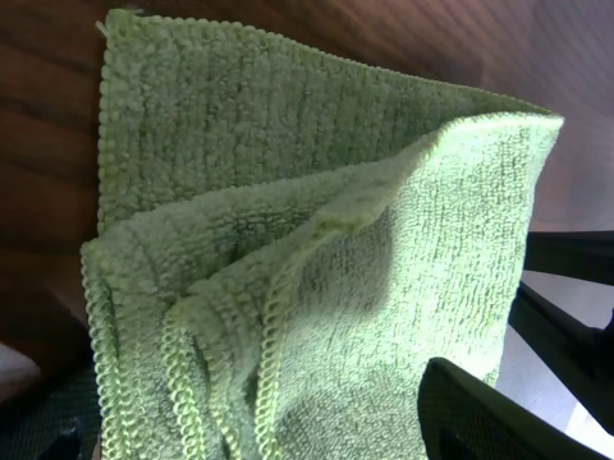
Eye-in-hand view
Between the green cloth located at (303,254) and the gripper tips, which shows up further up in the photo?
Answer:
the green cloth located at (303,254)
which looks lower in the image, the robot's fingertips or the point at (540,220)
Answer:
the robot's fingertips
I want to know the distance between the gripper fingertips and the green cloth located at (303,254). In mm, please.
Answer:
31
